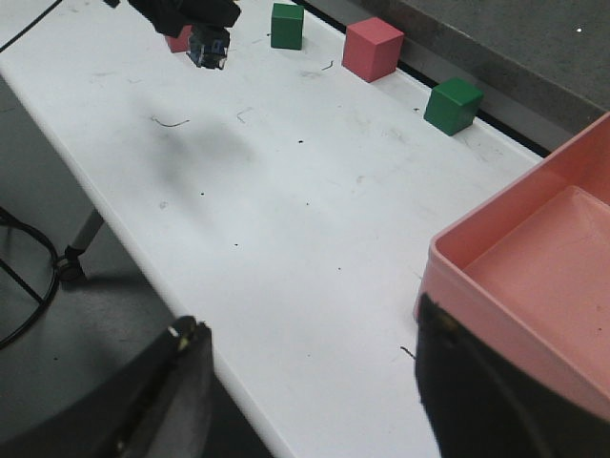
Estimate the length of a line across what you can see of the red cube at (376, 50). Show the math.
True size ≈ 8.2 cm
Edge pixels: (345, 43), (399, 56)
Apparent size = √((399 − 345)² + (56 − 43)²) = 56 px
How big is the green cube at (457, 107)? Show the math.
True size ≈ 6.5 cm
Edge pixels: (430, 94), (474, 116)
Apparent size = √((474 − 430)² + (116 − 94)²) = 49 px
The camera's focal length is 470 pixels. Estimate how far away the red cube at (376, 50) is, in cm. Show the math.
Depth = focal length × true size / apparent size = 470 × 8.2 / 56 = 68.8 cm
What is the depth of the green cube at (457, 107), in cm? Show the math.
Depth = focal length × true size / apparent size = 470 × 6.5 / 49 = 62.3 cm
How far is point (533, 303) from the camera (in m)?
0.457
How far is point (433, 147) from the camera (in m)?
0.608
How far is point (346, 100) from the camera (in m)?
0.662
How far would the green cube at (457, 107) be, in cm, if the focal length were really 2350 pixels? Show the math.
Depth = focal length × true size / apparent size = 2350 × 6.5 / 49 = 311.7 cm
